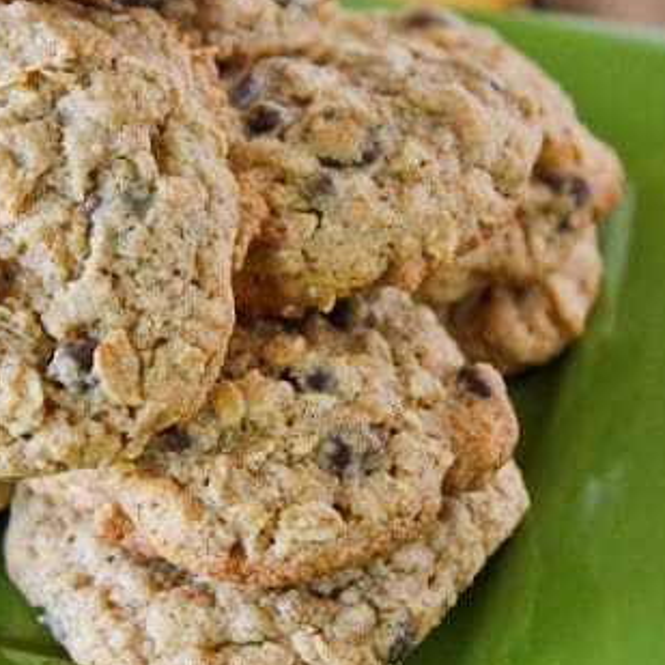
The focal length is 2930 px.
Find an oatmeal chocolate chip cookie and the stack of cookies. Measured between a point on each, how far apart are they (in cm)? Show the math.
Oatmeal chocolate chip cookie: at (250, 620), depth ≈ 41.9 cm
Stack of cookies: at (108, 246), depth ≈ 40.0 cm
Difference across the image ≈ 5.7 cm
Depth difference = 41.9 - 40.0 = 1.9 cm
Distance = √(difference across the image² + depth difference²) = √(5.7² + 1.9²) = 6.0 cm
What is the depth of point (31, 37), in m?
0.414
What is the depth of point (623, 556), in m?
0.433
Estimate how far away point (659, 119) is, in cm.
52.1
